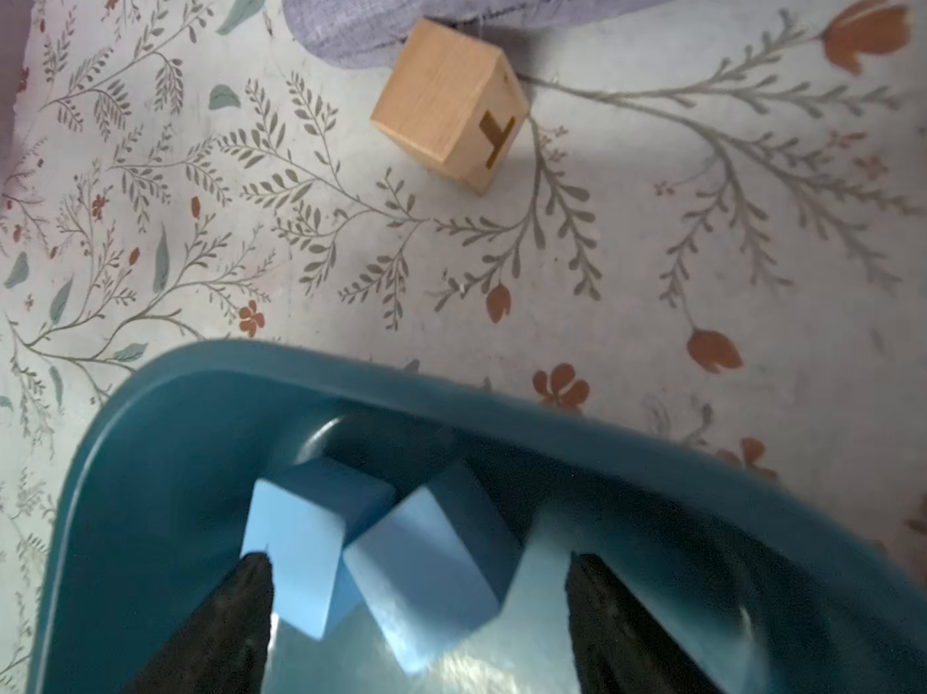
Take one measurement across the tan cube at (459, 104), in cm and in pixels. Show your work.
Real size ≈ 4.0 cm
Edges: (394, 70), (516, 135)
Size in pixels = √((516 − 394)² + (135 − 70)²) = 138 px
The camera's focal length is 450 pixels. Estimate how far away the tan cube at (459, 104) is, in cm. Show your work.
Distance = focal length × real size / size in pixels = 450 × 4.0 / 138 = 13.0 cm
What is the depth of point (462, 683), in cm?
13.6
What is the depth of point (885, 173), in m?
0.100
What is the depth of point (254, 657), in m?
0.086
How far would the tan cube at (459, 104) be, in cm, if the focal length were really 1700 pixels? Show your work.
Distance = focal length × real size / size in pixels = 1700 × 4.0 / 138 = 49.3 cm
